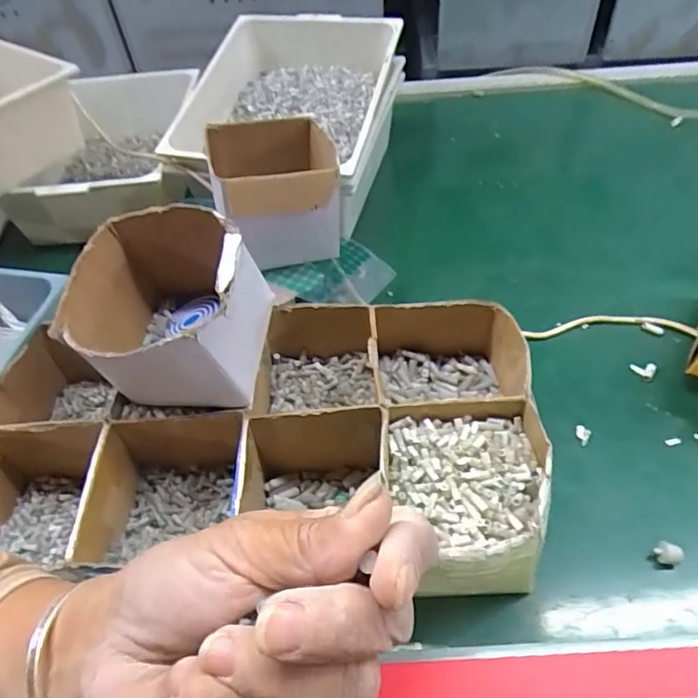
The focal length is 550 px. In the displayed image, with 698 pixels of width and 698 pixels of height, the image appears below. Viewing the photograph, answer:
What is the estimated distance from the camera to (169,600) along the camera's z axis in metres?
0.159

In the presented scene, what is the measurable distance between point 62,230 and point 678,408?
88.2 centimetres

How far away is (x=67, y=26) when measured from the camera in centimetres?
103.9

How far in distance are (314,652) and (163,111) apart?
99.8 cm

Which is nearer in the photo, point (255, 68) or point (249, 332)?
point (249, 332)

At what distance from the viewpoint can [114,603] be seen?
0.169 metres

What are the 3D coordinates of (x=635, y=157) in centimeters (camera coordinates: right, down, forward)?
(51.2, -34.3, 98.2)

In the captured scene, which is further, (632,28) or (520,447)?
(632,28)

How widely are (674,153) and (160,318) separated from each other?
0.940m

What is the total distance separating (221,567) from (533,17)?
4.007ft

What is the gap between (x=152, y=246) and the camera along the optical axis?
0.521 meters

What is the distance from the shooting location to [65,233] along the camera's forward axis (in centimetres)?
85.2

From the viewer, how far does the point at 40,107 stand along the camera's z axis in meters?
0.844

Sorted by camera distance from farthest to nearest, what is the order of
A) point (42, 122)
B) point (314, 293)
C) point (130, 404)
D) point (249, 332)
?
point (42, 122) > point (314, 293) > point (130, 404) > point (249, 332)

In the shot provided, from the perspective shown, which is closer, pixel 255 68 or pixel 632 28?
pixel 255 68

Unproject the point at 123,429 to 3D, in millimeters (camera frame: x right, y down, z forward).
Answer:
(-205, 73, 499)

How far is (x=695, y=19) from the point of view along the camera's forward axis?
1010mm

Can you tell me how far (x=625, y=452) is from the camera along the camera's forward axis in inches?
23.17

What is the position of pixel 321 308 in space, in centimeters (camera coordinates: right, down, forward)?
(-2.9, -4.3, 58.8)

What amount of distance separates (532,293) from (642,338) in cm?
14.3

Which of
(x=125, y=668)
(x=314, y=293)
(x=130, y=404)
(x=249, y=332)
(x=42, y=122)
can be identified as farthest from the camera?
(x=42, y=122)

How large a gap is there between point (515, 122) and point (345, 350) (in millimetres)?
658

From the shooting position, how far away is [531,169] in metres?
1.043
